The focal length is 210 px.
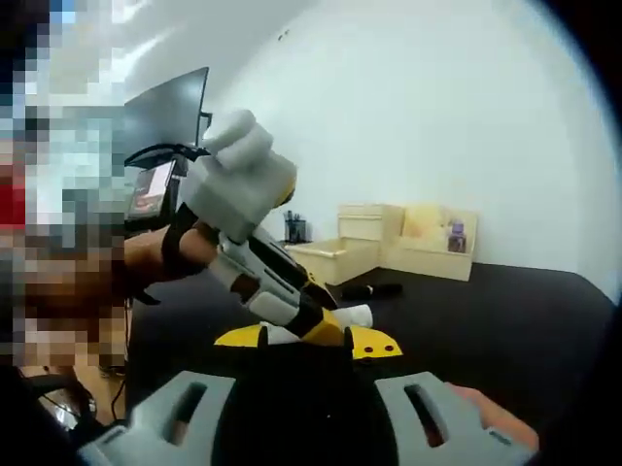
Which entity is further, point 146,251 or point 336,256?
point 336,256

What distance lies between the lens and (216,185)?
0.113 m

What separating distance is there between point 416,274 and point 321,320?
1.083 feet

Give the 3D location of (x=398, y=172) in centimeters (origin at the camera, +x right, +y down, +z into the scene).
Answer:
(29.1, -19.4, 60.3)

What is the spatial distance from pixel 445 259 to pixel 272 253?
341mm

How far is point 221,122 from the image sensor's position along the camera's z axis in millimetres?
108

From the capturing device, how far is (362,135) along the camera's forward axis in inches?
27.15

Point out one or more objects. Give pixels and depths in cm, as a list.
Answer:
- open drawer [335,257]: 33.7 cm
- purple bottle [453,235]: 35.1 cm
- organiser [408,238]: 46.2 cm
- monitor [170,112]: 57.4 cm
- black stick [371,289]: 28.6 cm
- white tube [350,316]: 18.3 cm

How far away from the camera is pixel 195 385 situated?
4.9 cm

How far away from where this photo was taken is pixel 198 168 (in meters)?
0.114

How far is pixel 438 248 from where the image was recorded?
1.308ft

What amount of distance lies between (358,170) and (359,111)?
9.74 inches

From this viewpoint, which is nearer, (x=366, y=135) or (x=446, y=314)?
(x=446, y=314)

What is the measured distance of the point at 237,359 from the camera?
7.0 centimetres

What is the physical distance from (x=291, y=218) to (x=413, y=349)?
791 mm

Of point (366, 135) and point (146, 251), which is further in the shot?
point (366, 135)

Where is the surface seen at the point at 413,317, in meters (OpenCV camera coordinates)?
(0.125, 0.103, 0.208)

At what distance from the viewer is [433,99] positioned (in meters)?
0.465
